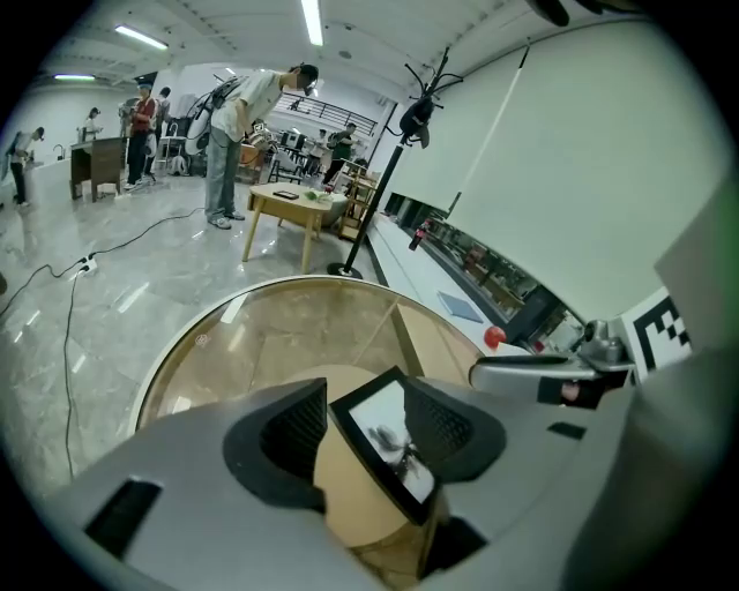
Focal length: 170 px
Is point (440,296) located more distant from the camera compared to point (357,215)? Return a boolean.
false
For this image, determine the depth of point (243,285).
0.818 m
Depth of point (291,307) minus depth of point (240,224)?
-1.014 m
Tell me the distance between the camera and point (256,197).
0.798 m
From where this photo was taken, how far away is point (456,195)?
1.050 m
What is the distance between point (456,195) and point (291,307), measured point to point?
1.278 m
